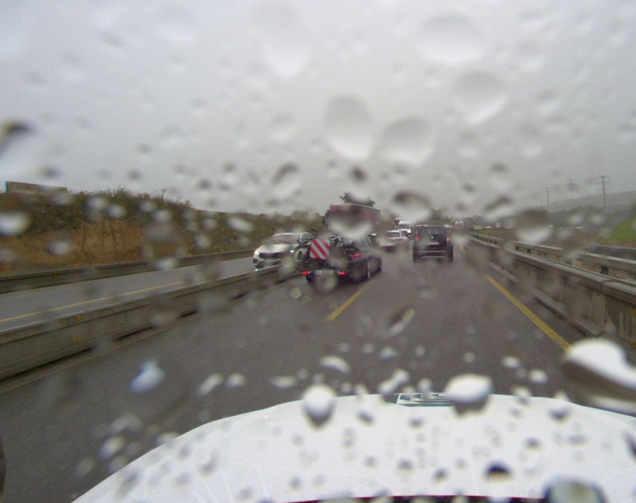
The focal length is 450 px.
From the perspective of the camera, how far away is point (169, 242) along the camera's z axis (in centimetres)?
3347

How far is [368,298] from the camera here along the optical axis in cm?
1119

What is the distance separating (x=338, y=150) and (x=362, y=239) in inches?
89.0

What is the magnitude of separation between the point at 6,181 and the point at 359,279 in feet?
85.0

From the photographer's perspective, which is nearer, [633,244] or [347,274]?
[633,244]

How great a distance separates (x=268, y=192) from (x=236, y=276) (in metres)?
2.15

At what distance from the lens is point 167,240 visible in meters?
33.0

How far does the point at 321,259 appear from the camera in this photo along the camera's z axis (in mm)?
11405

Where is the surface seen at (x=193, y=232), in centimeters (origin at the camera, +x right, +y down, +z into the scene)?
(-889, -150, 3659)

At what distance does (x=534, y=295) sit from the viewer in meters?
8.06

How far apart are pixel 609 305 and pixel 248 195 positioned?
844 centimetres

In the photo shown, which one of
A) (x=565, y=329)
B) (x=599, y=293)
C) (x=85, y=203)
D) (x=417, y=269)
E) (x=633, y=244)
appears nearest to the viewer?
(x=633, y=244)

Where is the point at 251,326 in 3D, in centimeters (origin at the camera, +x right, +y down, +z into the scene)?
(-140, 167, 1096)

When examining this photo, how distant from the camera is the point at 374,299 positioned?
1112 cm

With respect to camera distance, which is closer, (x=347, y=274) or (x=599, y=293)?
(x=599, y=293)

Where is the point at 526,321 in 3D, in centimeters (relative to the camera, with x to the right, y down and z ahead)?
(344, 115, 690)

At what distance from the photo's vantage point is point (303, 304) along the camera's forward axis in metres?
9.27

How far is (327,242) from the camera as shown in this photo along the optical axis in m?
11.4

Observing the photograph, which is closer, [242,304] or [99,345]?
[99,345]

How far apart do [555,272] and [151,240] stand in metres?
29.2

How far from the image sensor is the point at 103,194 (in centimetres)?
3154

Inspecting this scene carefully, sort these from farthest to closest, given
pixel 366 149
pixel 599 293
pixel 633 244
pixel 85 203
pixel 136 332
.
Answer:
pixel 85 203, pixel 366 149, pixel 136 332, pixel 599 293, pixel 633 244

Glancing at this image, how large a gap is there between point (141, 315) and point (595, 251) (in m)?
7.52
